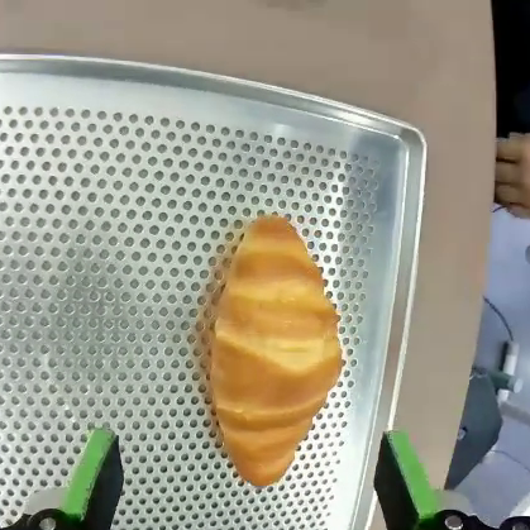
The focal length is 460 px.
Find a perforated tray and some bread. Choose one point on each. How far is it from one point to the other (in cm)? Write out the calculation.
Perforated tray: pixel (48, 209), depth: about 20.8 cm
Bread: pixel (276, 354), depth: about 20.8 cm
Offset across the image: about 13.2 cm
Depth offset = 20.8 - 20.8 = 0.0 cm
Straight-line distance = sqrt(offset across the image^2 + depth offset^2) = sqrt(13.2^2 + 0.0^2) = 13.2 cm
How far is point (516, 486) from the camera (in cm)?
171.4
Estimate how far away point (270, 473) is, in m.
0.24
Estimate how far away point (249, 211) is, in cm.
24.3
